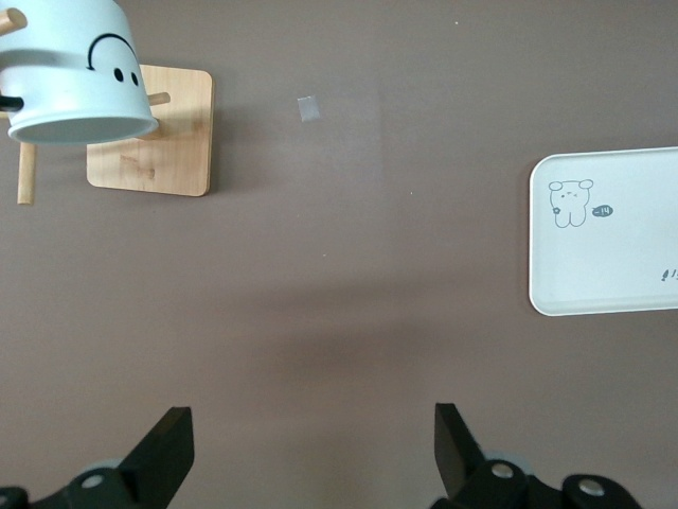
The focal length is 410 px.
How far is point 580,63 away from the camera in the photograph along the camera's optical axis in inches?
20.58

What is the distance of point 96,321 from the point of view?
0.580 metres

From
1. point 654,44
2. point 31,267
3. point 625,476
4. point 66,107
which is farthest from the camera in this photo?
point 625,476

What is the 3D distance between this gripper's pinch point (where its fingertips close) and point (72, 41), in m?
0.270

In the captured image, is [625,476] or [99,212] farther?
[625,476]

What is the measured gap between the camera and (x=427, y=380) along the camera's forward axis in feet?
1.932

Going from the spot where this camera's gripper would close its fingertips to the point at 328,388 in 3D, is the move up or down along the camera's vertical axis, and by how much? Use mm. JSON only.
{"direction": "down", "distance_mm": 125}

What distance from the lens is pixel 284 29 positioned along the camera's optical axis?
1.705ft

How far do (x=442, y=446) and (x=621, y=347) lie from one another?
1.879 feet

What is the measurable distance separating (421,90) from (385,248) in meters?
0.211

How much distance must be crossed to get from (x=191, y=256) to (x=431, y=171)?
0.346 metres

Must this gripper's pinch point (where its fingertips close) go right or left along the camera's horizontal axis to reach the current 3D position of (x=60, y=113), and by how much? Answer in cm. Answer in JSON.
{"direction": "left", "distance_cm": 17.0}

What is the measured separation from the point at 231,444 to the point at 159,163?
0.414m

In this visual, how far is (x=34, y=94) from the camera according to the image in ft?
0.839

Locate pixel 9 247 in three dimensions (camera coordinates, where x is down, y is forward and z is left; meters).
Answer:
(-0.016, 0.565, 0.463)

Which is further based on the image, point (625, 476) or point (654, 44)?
point (625, 476)

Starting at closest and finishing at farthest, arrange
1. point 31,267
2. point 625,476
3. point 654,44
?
point 654,44
point 31,267
point 625,476

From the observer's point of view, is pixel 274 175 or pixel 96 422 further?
pixel 96 422

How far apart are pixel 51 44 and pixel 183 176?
292mm

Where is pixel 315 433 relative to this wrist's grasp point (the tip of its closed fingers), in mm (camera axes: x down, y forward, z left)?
(194, 439, 30)

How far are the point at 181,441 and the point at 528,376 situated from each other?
0.561 meters

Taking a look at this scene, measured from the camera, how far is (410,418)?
0.598 meters

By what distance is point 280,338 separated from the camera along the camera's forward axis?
22.89 inches

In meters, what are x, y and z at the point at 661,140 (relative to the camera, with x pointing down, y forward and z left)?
(-0.156, 0.536, -0.420)

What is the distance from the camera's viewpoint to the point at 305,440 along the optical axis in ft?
1.984

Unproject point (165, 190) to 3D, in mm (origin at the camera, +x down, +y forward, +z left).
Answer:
(-91, 543, 234)

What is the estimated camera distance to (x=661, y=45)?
519 mm
